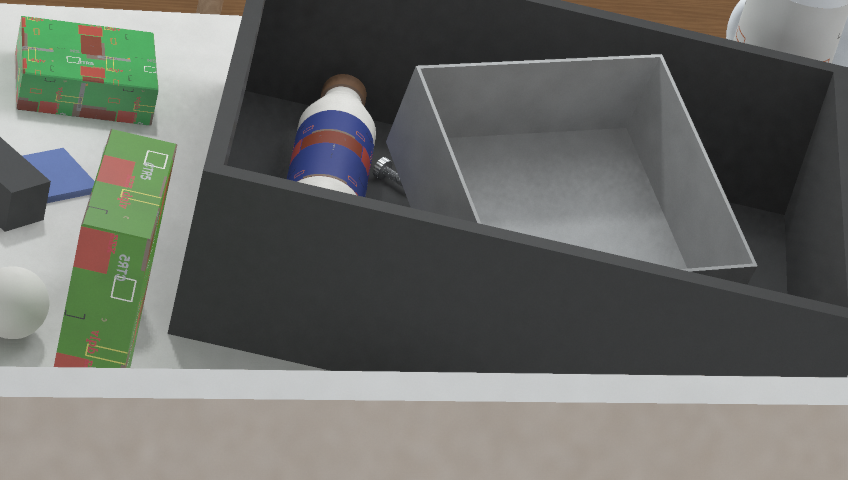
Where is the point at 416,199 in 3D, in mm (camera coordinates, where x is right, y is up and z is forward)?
(-5, 26, 2015)

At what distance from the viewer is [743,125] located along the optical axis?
214.0cm

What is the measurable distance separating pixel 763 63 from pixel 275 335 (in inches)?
16.28

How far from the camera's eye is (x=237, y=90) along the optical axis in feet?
6.33

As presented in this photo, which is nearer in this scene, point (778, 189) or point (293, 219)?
point (293, 219)

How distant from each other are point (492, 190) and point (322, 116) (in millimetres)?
120

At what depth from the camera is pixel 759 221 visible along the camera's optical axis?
2.16 metres

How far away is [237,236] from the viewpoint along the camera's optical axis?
6.144ft

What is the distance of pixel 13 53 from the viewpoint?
2135mm

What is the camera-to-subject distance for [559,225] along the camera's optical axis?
2045mm

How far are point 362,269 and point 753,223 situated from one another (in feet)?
1.26

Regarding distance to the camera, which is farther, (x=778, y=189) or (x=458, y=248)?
(x=778, y=189)

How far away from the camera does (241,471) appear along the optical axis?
1.36 m

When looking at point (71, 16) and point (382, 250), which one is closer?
point (382, 250)

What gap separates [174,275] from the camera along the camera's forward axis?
1.97m

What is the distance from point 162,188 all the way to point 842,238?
45.8cm

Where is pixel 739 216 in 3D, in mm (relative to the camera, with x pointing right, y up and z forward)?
(215, 16, 2162)
